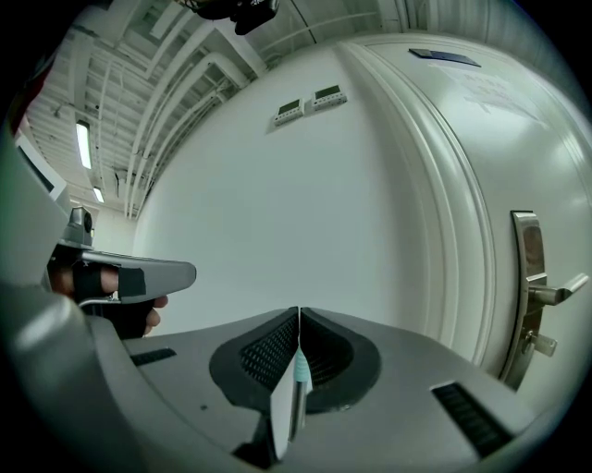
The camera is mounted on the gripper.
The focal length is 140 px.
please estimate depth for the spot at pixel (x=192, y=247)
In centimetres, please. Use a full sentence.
The distance from the camera to the spot at pixel (x=192, y=247) is 40.5 cm.
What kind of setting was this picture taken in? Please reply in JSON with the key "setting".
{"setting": "indoors, facing a white wall and a door, under a white ceiling with exposed pipes"}
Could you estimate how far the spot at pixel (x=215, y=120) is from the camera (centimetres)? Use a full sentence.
The camera is separated from the spot at pixel (x=215, y=120) by 69.4 cm.
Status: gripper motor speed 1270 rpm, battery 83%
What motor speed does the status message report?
The reported gripper motor speed is 1270 rpm.
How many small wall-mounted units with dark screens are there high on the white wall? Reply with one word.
Two
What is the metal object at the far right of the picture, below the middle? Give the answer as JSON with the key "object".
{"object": "door handle"}
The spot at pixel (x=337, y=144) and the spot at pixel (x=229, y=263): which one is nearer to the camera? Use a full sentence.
For the spot at pixel (x=337, y=144) versus the spot at pixel (x=229, y=263), closer to the camera is the spot at pixel (x=337, y=144).
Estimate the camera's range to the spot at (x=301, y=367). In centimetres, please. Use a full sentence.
The distance between the lens and the spot at (x=301, y=367) is 16.9 cm.
